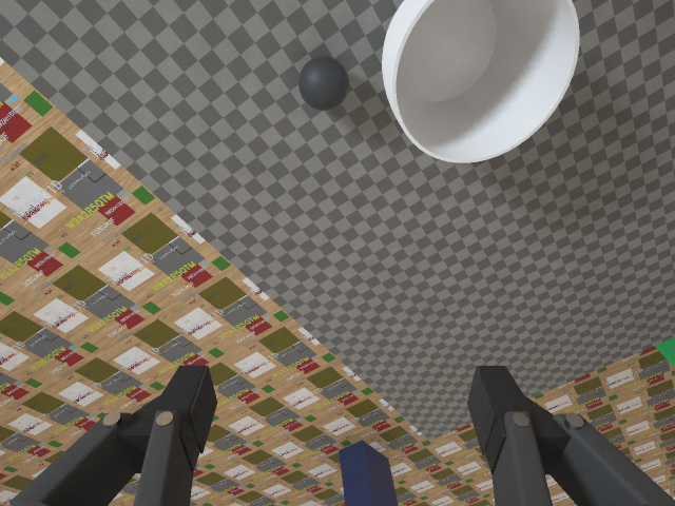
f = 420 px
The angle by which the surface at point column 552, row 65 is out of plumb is 3 degrees.
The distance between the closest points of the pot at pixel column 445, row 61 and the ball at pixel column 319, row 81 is 0.031 m.
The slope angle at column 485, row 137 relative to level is 86 degrees.
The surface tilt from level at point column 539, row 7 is 84 degrees.
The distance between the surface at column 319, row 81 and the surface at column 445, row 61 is 0.133 m.
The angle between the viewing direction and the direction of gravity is 38 degrees.
